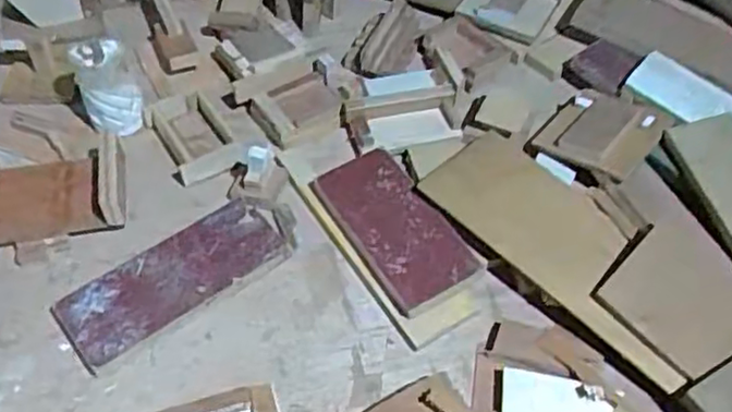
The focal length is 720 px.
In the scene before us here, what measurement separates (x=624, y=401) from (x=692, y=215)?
0.23 m

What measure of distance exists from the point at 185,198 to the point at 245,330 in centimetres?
19.6

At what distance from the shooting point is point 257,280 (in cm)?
73.3

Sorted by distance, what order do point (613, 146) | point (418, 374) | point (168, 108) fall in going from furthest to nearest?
point (168, 108)
point (613, 146)
point (418, 374)

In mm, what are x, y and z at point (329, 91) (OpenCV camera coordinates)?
(-45, -142, 887)

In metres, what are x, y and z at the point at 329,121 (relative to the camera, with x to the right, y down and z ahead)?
(-0.044, -0.103, 0.875)

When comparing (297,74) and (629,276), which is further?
(297,74)

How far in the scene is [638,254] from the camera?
28.49 inches

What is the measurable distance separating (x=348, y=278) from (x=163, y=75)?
0.41m

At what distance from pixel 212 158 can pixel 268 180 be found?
0.08 m

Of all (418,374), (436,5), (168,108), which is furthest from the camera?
(436,5)

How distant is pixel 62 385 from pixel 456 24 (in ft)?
2.08

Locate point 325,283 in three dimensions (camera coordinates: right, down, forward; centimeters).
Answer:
(-4.3, 8.1, 74.9)

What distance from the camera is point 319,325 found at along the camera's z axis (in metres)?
0.72

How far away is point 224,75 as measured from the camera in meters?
0.96

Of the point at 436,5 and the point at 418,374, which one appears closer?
the point at 418,374

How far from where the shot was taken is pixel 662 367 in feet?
2.17

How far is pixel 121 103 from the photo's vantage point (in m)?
0.85

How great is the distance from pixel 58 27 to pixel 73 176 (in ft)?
1.08

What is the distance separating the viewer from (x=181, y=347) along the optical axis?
697 mm

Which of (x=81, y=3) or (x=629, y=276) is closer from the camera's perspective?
(x=629, y=276)

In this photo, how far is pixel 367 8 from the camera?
101.8 centimetres

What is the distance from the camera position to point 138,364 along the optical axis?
0.69 meters
